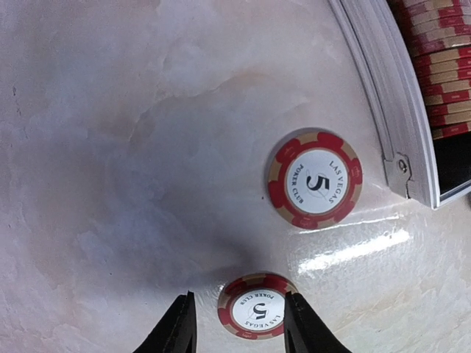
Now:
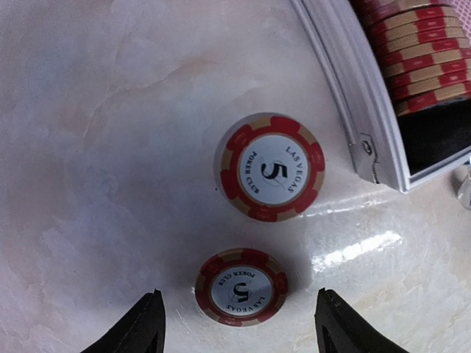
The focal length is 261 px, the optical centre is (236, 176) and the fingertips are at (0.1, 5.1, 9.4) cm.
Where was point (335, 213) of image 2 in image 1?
[367, 223]
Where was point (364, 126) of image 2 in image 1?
[401, 146]
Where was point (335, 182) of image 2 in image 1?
[369, 195]
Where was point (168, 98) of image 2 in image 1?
[218, 108]
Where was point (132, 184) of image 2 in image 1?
[178, 190]
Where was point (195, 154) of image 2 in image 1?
[244, 163]
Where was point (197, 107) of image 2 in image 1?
[248, 118]
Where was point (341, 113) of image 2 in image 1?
[379, 132]
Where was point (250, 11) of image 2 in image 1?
[299, 26]
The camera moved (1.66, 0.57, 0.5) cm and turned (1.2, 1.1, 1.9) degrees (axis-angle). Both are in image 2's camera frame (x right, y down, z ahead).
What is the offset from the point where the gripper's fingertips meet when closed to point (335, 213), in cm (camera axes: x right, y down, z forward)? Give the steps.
Same point in image 1: (367, 223)
Lens distortion: too large to triangulate
Estimated depth ~ 10.1 cm
Right of the camera ~ 4.1 cm
Down from the camera ~ 1.5 cm
Offset = (right, down, depth) - fingertips = (4.1, 1.5, 10.1) - (0.1, 5.1, 9.4) = (4.0, -3.6, 0.7) cm
Would closing now pinch that exact spot? no
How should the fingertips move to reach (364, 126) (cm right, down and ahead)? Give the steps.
Same point in image 1: (401, 146)
Lens distortion: too large to triangulate
Estimated depth ~ 8.0 cm
Right of the camera ~ 4.3 cm
Down from the camera ~ -1.7 cm
Offset = (right, down, depth) - fingertips = (4.3, -1.7, 8.0) - (0.1, 5.1, 9.4) = (4.2, -6.8, -1.4) cm
Would closing now pinch that exact spot? no
